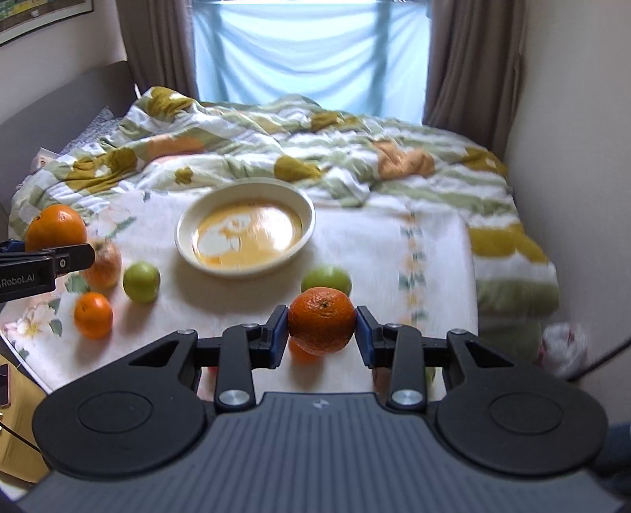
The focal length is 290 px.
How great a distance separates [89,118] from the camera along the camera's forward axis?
107.2 cm

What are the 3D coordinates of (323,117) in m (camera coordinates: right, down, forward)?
(0.017, -0.531, 1.168)

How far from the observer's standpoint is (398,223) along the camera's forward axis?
0.44 meters

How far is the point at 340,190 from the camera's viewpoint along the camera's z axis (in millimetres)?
724

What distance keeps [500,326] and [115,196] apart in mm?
1160

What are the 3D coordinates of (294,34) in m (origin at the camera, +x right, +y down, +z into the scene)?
(-0.125, -1.074, 1.240)

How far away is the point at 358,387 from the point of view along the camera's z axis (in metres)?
0.26

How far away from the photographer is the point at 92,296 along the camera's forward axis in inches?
10.76

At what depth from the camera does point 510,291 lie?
1.541 feet

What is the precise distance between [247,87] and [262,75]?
12.2 cm

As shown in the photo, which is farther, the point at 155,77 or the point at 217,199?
the point at 155,77

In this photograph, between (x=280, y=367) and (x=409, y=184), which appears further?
(x=409, y=184)

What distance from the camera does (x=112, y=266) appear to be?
31.7cm

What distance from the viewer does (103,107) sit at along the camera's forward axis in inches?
45.25

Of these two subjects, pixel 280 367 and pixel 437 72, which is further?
pixel 437 72

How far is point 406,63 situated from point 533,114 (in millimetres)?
697

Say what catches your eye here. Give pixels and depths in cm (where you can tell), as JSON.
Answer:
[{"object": "orange", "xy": [93, 315], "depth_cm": 25.9}, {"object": "small mandarin", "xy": [322, 320], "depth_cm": 12.3}, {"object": "bowl", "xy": [185, 237], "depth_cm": 38.0}, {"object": "apple", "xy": [105, 263], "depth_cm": 30.6}, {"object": "plastic bag", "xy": [564, 347]}]

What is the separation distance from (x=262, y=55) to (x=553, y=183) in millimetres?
1491
